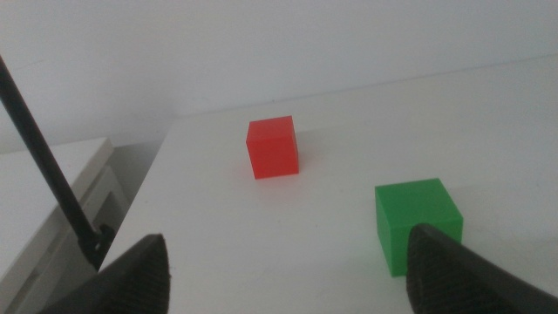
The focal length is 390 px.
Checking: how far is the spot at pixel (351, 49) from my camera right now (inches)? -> 23.2 inches.
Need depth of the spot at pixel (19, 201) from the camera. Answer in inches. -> 19.1 inches.
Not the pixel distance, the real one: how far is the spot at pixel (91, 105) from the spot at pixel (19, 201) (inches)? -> 8.0 inches.
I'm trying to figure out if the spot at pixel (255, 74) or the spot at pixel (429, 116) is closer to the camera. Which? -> The spot at pixel (429, 116).
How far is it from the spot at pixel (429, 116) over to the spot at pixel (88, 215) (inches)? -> 18.2 inches.
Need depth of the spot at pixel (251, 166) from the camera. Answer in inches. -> 18.9 inches.
